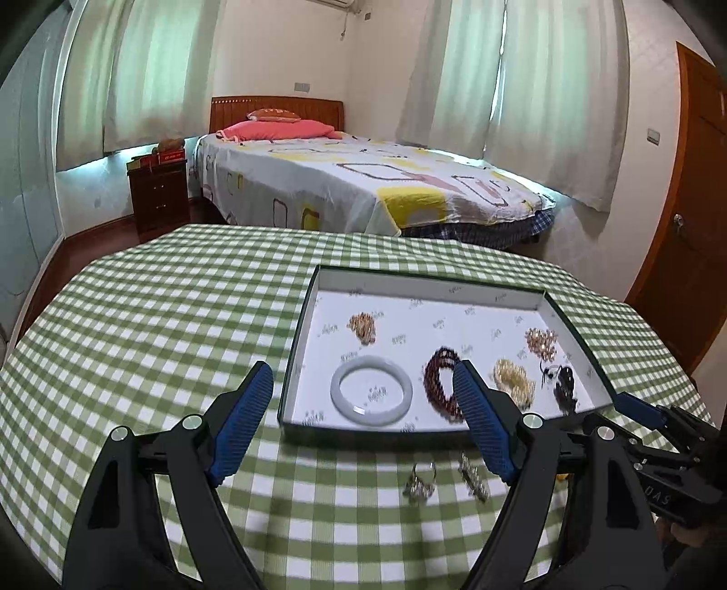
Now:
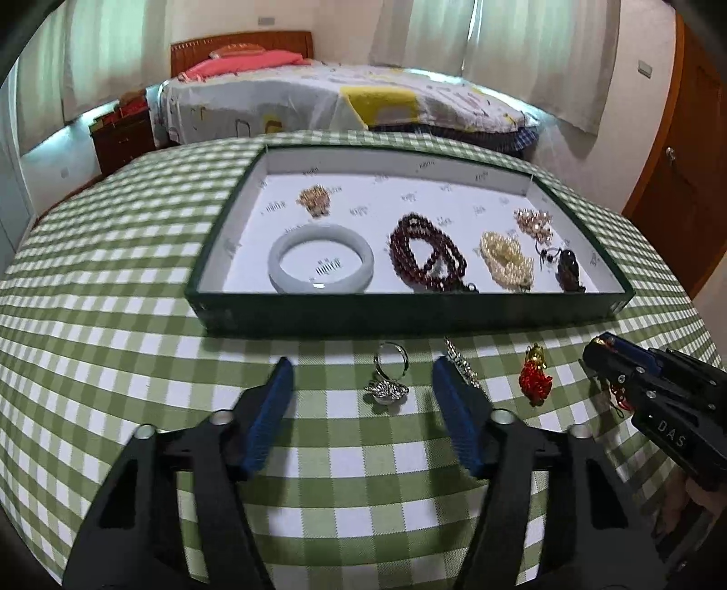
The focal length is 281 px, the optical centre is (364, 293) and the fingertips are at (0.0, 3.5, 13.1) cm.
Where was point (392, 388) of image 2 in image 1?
[424, 488]
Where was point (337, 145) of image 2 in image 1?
[379, 269]
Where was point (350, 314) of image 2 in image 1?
[396, 440]
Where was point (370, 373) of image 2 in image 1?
[408, 477]
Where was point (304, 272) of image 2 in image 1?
[359, 398]
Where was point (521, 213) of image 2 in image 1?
[531, 334]
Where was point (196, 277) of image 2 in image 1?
[283, 404]
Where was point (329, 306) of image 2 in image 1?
[383, 435]
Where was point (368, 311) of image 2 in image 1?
[411, 440]
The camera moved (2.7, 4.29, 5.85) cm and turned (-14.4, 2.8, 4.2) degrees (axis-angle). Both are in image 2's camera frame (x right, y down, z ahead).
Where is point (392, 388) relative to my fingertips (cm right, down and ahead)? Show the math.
Same point in image 1: (424, 488)
Lens distortion: too large to triangulate
Estimated depth ≈ 12.1 cm
Right of the camera ≈ 1.3 cm
Down from the camera ≈ 4.3 cm
From the fingertips = (right, down, depth) - fingertips = (1.3, 4.3, 12.1) - (0.0, 3.5, 13.1) = (1.3, 0.8, -1.0) cm
Is that point where the fingertips would close? yes
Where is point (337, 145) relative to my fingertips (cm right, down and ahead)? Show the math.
Same point in image 1: (379, 269)
Lens distortion: too large to triangulate
Estimated depth ≈ 26.2 cm
Right of the camera ≈ -2.8 cm
Down from the camera ≈ -15.3 cm
From the fingertips = (right, down, depth) - fingertips = (-2.8, -15.3, 26.2) - (0.0, 3.5, 13.1) = (-2.8, -18.8, 13.1) cm
Is that point where the fingertips would close? no
